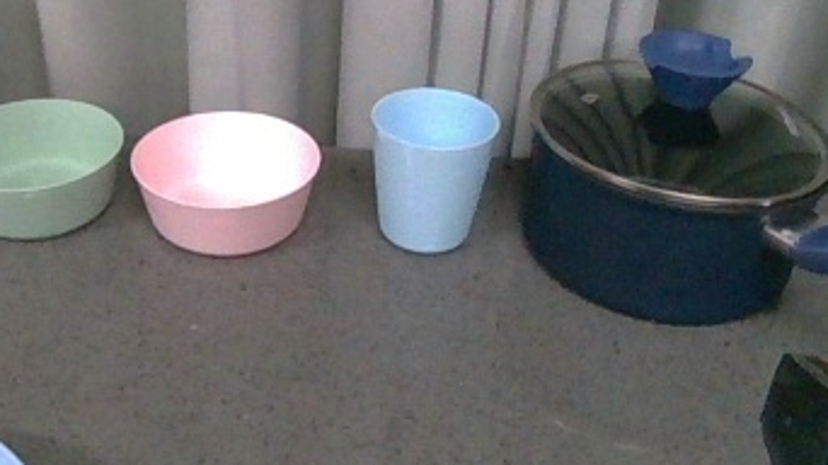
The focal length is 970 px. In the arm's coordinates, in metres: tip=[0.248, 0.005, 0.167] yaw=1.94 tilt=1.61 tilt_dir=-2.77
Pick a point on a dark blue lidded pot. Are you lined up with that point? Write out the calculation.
Dark blue lidded pot: at (679, 190)
Going straight down, the gripper lands: below the picture
Error right in the picture ~ 0.191 m
Error up in the picture ~ 0.354 m
Picture right, in the arm's axes = (cos(yaw), sin(yaw)) = (cos(1.94), sin(1.94)) = (-0.361, 0.933)
Picture up, in the arm's axes = (-sin(yaw), cos(yaw)) = (-0.933, -0.361)
Move = error right * picture right + error up * picture up = 0.191 * (-0.361, 0.933) + 0.354 * (-0.933, -0.361) = (-0.399, 0.050) m
Goal = tip + move = (0.248, 0.005) + (-0.399, 0.050) = (-0.151, 0.055) m
Distance to move = sqrt((-0.399)**2 + 0.050**2) = 0.402 m
Lined up (within 0.02 m)? 0.402 >= 0.02, so no
